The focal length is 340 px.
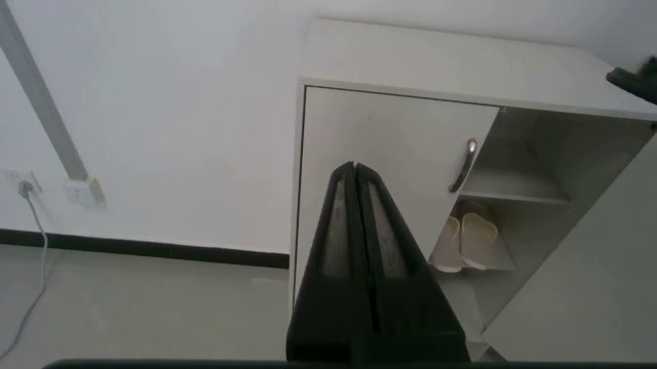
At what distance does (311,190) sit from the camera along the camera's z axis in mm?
473

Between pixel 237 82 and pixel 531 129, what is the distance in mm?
625

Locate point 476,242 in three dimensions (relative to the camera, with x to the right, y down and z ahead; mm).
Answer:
(340, 122, 754)

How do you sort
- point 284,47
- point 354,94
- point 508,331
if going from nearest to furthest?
point 354,94 < point 284,47 < point 508,331

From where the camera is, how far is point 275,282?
1003 mm

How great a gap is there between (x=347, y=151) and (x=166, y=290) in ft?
2.59

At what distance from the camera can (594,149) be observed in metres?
0.54

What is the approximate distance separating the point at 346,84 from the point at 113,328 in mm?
906

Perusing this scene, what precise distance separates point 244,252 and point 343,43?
702mm

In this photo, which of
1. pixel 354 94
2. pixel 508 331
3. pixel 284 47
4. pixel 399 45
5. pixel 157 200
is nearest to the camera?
pixel 354 94

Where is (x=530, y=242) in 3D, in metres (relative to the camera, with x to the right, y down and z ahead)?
(0.416, 0.110, 0.679)

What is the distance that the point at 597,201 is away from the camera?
0.52 meters

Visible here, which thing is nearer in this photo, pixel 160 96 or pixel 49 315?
pixel 160 96

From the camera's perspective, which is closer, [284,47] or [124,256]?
[284,47]

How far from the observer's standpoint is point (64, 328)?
865 millimetres

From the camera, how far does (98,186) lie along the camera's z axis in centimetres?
84.9

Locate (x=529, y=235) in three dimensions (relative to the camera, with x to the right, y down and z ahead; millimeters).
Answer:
(417, 96, 685)

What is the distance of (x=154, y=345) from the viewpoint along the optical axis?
0.85 meters

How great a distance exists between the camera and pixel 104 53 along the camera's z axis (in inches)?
25.12

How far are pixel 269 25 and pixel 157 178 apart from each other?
0.47 metres

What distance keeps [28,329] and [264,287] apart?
0.60 meters

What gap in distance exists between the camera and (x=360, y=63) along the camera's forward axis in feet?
1.39

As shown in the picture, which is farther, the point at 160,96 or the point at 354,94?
the point at 160,96
